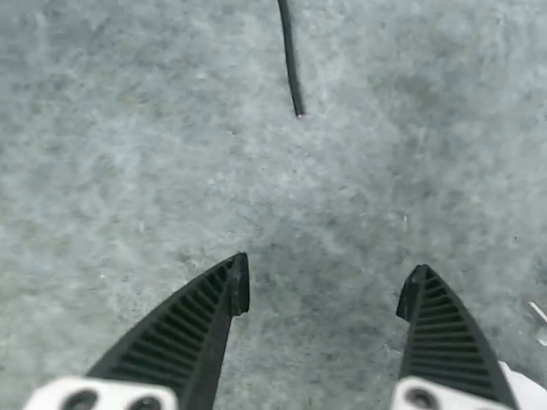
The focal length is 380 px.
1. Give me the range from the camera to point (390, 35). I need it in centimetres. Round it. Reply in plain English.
Looking through the camera, point (390, 35) is about 16 centimetres away.
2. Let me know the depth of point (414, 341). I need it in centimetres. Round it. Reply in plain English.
The camera is separated from point (414, 341) by 9 centimetres.
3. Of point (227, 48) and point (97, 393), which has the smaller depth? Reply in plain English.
Between point (227, 48) and point (97, 393), the lens is nearest to point (97, 393).
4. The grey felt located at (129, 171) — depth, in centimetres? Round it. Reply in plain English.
The grey felt located at (129, 171) lies at roughly 14 centimetres from the camera.
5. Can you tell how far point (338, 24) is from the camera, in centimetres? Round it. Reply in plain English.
Along the camera's viewing axis, point (338, 24) is 16 centimetres out.
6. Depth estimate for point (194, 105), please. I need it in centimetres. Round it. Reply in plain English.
From the lens, point (194, 105) is about 15 centimetres away.
